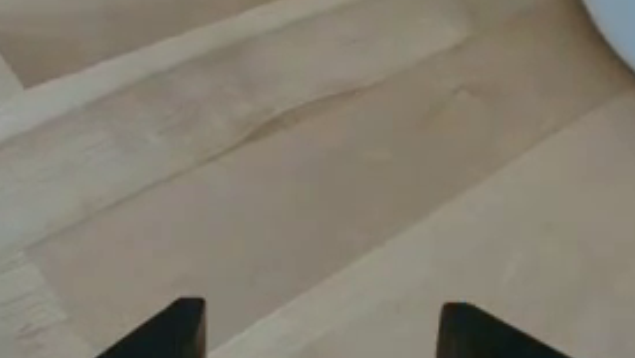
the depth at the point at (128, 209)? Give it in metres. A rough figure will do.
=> Maybe 0.19 m.
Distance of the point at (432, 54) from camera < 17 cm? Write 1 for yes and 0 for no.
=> 0
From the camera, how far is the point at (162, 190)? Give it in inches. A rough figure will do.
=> Maybe 8 in.
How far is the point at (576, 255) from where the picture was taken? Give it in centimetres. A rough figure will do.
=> Estimated at 23 cm.
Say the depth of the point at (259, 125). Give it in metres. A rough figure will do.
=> Depth: 0.22 m.
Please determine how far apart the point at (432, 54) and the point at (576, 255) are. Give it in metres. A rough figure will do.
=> Approximately 0.08 m.
